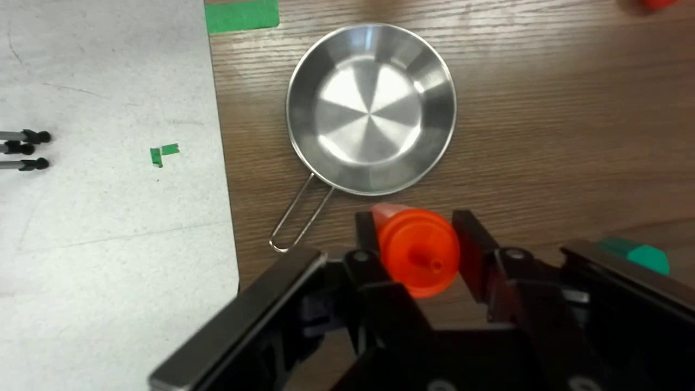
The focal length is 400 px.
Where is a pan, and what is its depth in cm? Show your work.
Pixel: (370, 113)
Endpoints: (289, 132), (444, 151)
Apparent size = √((444 − 289)² + (151 − 132)²) = 156 px
Actual size ≈ 12.7 cm
Depth = focal length × actual size ÷ apparent size = 400 × 12.7 ÷ 156 = 32.6 cm
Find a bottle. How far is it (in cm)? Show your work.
Pixel: (418, 239)
Endpoints: (411, 208), (429, 296)
Apparent size = √((429 − 411)² + (296 − 208)²) = 90 px
Actual size ≈ 3.6 cm
Depth = focal length × actual size ÷ apparent size = 400 × 3.6 ÷ 90 = 16.0 cm
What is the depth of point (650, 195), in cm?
36.7
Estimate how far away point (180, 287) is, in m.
1.040
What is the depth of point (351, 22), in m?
0.338
